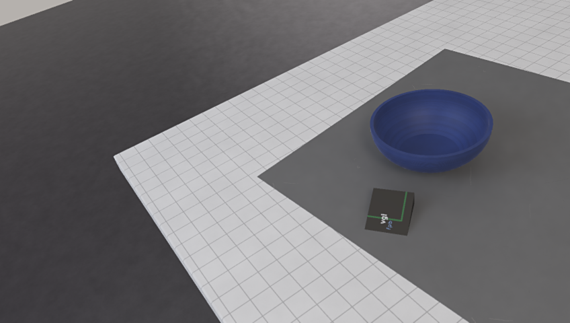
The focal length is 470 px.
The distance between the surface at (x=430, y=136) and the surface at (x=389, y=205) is 141 millimetres.
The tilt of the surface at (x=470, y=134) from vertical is 44 degrees.
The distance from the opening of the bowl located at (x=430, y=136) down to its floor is 47 millimetres.
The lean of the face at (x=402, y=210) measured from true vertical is 72 degrees.
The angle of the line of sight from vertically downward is 52 degrees.
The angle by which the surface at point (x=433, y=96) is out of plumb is 8 degrees.
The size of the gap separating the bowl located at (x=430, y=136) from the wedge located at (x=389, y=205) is 28 millimetres.
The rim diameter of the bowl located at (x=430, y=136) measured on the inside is 130 millimetres.
